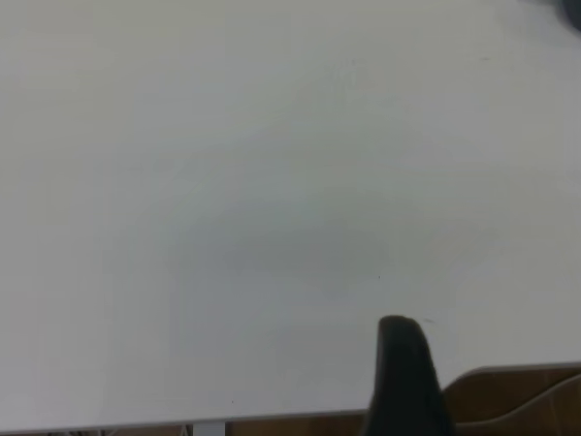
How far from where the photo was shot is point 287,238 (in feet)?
1.680

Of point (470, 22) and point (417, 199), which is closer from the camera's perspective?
point (417, 199)

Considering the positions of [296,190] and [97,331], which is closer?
[97,331]

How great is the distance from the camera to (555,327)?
0.471 metres

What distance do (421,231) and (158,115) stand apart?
25.3cm

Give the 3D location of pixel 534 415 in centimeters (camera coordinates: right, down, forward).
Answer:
(46.5, 37.8, 121.3)

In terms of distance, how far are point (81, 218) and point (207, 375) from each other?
0.172 meters

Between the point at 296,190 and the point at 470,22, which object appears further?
the point at 470,22

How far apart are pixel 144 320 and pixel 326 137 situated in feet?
0.704

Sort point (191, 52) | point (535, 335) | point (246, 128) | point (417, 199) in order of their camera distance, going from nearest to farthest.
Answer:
point (535, 335) < point (417, 199) < point (246, 128) < point (191, 52)

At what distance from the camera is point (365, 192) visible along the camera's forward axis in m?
0.524

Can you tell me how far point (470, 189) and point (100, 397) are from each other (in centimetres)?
33.0

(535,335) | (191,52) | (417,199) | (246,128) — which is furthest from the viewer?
(191,52)

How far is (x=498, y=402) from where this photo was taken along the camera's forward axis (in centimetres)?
122.6

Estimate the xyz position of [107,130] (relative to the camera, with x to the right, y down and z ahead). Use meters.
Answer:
(-0.161, -0.077, 0.563)

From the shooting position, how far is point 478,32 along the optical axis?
1.909ft

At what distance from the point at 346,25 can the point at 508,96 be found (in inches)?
6.39

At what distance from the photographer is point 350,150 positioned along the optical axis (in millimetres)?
541

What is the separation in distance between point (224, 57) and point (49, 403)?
12.97 inches

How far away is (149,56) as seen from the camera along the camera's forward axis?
23.35 inches

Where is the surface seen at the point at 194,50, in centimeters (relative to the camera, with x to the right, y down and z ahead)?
(-9.0, -15.7, 59.3)

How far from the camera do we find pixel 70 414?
1.537 ft

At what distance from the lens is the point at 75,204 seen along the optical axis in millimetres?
536
